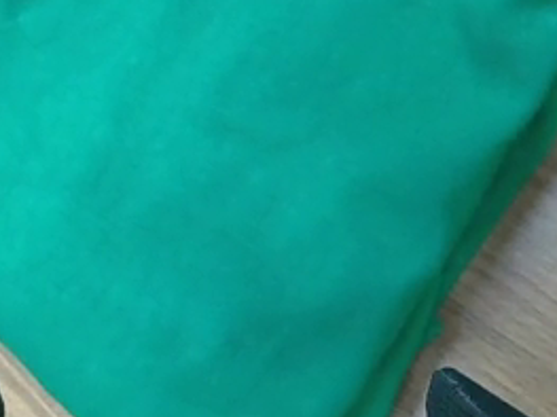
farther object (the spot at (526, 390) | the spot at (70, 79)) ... The spot at (70, 79)
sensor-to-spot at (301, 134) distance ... 220mm
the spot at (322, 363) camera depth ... 213mm
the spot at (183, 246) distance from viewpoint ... 230mm
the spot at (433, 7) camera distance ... 205mm
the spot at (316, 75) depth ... 218mm
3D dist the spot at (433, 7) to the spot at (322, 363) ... 92mm
